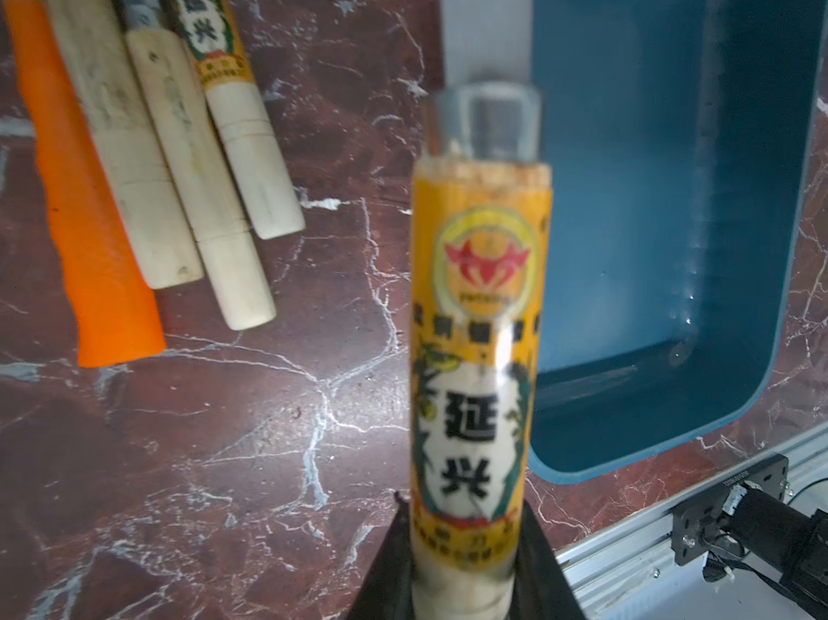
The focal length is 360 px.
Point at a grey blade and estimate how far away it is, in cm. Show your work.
Location: (486, 14)
Edge pixels: (442, 36), (531, 36)
Size in the image = 531 − 442 = 89 px
Actual size ≈ 1.1 cm
Distance = focal length × actual size ÷ size in the image = 360 × 1.1 ÷ 89 = 4.4 cm
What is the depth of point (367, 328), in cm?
23.2
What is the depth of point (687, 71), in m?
0.292
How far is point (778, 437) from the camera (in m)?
0.470
